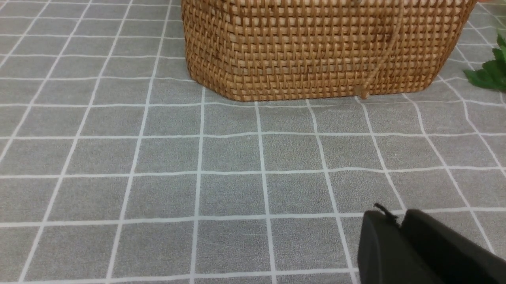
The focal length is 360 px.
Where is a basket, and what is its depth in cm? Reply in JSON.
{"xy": [274, 49], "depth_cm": 29.5}
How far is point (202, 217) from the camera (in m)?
0.240
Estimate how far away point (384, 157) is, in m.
0.289
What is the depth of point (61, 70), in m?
0.350
